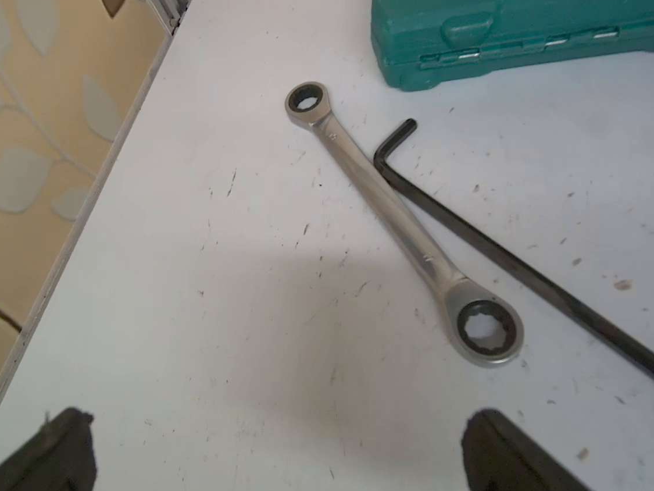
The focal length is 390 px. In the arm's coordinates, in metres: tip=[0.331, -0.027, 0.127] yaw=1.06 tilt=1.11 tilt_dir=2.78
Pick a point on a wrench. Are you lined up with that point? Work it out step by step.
Wrench: pixel (398, 219)
Where the gripper would land if lowered straight down: (354, 464)
Offset right in the picture ≈ 0.042 m
Offset up in the picture ≈ 0.117 m
Picture right, in the arm's axes = (cos(yaw), sin(yaw)) = (cos(1.06), sin(1.06)) = (0.489, 0.872)
Picture up, in the arm's axes = (-sin(yaw), cos(yaw)) = (-0.872, 0.489)
Move = offset right × picture right + offset up × picture up = 0.042 × (0.489, 0.872) + 0.117 × (-0.872, 0.489) = (-0.081, 0.094) m
Target = tip + move = (0.331, -0.027) + (-0.081, 0.094) = (0.250, 0.067) m
Distance to move = √((-0.081)² + 0.094²) = 0.124 m
Lined up (within 0.02 m)? 0.124 ≥ 0.02, so no
